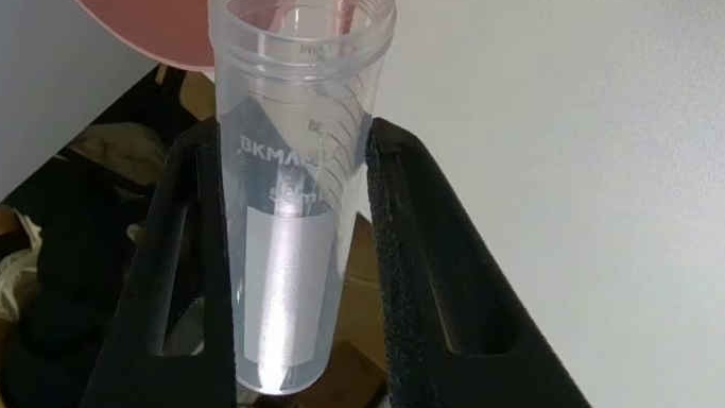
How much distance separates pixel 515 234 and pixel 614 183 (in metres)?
0.067

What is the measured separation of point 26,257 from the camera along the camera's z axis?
103.4cm

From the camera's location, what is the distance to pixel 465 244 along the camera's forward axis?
10.0 cm

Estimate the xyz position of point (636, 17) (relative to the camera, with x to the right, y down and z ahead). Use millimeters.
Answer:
(90, -63, 245)

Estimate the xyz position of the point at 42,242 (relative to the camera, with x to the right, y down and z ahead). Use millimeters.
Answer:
(-453, 57, 917)

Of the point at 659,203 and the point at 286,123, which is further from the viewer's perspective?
the point at 659,203

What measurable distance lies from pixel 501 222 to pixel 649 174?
0.084 metres

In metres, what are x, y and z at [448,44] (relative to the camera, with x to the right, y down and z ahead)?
(0.035, -0.068, 0.297)

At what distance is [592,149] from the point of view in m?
0.293

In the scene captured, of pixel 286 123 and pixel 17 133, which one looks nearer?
pixel 286 123

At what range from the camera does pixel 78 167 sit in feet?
3.094

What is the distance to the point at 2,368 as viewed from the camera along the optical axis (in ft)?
3.142

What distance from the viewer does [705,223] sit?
290 mm

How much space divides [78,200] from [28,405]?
310 mm

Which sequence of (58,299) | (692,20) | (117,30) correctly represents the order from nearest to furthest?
1. (692,20)
2. (117,30)
3. (58,299)

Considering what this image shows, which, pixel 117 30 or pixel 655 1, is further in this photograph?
pixel 117 30

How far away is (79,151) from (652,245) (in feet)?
2.891

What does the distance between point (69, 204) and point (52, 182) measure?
40 millimetres

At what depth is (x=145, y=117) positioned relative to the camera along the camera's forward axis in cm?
111.3

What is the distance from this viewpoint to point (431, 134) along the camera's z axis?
34.1 centimetres

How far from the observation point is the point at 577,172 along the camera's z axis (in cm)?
30.7

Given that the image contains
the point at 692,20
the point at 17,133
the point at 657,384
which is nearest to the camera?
the point at 692,20

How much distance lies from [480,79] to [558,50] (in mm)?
39
